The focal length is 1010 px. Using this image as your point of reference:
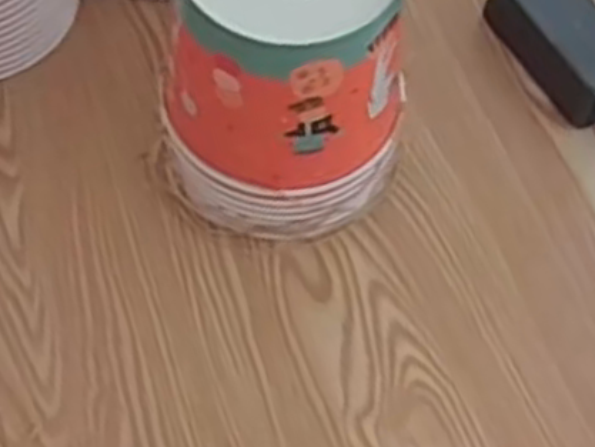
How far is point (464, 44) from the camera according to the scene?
79.3 cm

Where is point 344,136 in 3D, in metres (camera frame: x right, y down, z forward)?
(0.029, -0.053, 0.625)

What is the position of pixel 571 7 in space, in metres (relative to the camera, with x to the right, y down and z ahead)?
(0.203, -0.159, 0.756)

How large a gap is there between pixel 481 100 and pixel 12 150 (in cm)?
34.8

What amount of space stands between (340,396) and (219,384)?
0.260 ft

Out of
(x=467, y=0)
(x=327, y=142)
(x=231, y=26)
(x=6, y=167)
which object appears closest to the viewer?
(x=231, y=26)

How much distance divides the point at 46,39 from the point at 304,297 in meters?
0.269

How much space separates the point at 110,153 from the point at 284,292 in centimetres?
16.2

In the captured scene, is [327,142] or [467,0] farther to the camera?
[467,0]

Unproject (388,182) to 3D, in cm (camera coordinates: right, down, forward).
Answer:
(6.6, -3.0, 73.0)

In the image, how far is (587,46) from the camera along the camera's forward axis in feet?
2.444

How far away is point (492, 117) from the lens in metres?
0.763

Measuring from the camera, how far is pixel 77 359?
658mm

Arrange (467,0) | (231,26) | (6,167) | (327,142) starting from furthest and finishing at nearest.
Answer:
(467,0) → (6,167) → (327,142) → (231,26)

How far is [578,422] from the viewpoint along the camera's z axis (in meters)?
0.654

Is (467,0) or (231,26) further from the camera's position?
(467,0)

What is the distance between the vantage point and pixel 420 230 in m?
0.715

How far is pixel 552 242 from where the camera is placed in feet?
2.348

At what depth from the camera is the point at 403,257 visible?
704 mm

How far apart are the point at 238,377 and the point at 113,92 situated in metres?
0.238

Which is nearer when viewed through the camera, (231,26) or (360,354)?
(231,26)

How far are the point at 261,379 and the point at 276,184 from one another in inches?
5.00

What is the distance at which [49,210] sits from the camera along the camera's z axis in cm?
70.6
